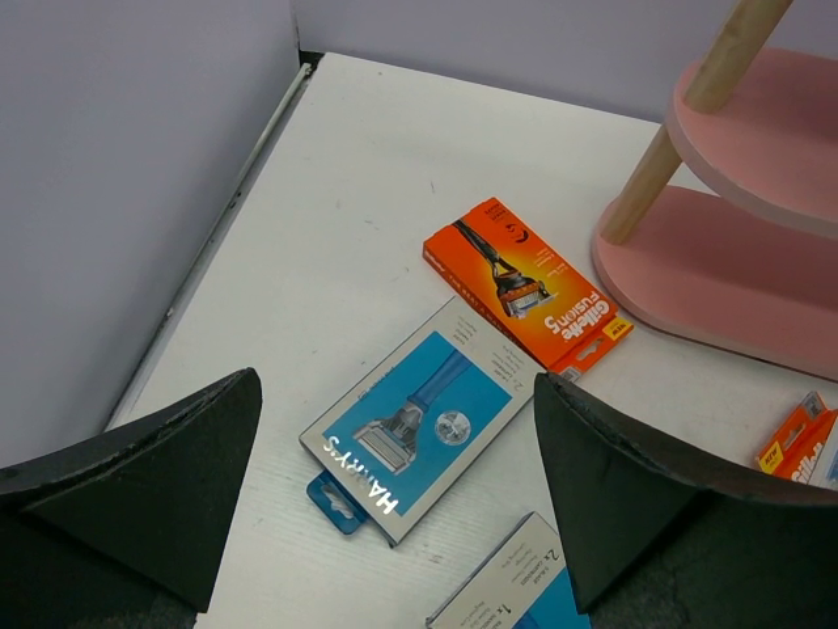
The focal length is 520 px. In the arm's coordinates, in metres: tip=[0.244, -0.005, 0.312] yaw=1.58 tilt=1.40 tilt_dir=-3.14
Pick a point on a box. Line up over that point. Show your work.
Box: at (400, 438)
Where the gripper would land: (393, 519)
Error right in the image ≈ 0.004 m
Error up in the image ≈ 0.061 m
Image right, in the arm's axes = (cos(yaw), sin(yaw)) = (cos(1.58), sin(1.58)) = (-0.009, 1.000)
Image up, in the arm's axes = (-sin(yaw), cos(yaw)) = (-1.000, -0.009)
Move = error right × image right + error up × image up = 0.004 × (-0.009, 1.000) + 0.061 × (-1.000, -0.009) = (-0.061, 0.003) m
New position = tip + move = (0.244, -0.005) + (-0.061, 0.003) = (0.183, -0.002) m
Distance to move = √((-0.061)² + 0.003²) = 0.061 m
Lined up before the move (within 0.02 m)? 0.061 ≥ 0.02, so no
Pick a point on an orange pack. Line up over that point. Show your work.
Orange pack: at (487, 254)
Where the gripper would land: (393, 519)
Error right in the image ≈ 0.083 m
Error up in the image ≈ 0.248 m
Image right, in the arm's axes = (cos(yaw), sin(yaw)) = (cos(1.58), sin(1.58)) = (-0.009, 1.000)
Image up, in the arm's axes = (-sin(yaw), cos(yaw)) = (-1.000, -0.009)
Move = error right × image right + error up × image up = 0.083 × (-0.009, 1.000) + 0.248 × (-1.000, -0.009) = (-0.249, 0.081) m
New position = tip + move = (0.244, -0.005) + (-0.249, 0.081) = (-0.005, 0.076) m
Distance to move = √((-0.249)² + 0.081²) = 0.262 m
Lined up before the move (within 0.02 m)? 0.262 ≥ 0.02, so no
